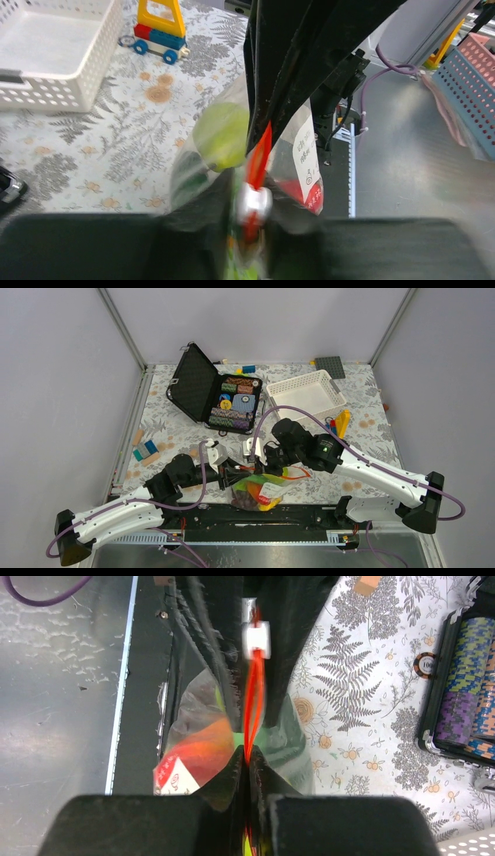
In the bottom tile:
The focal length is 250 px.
Which lies nearer to the arm's fingertips, the white slider at <256, 637> or the red-orange zipper at <253, 701>?

The red-orange zipper.

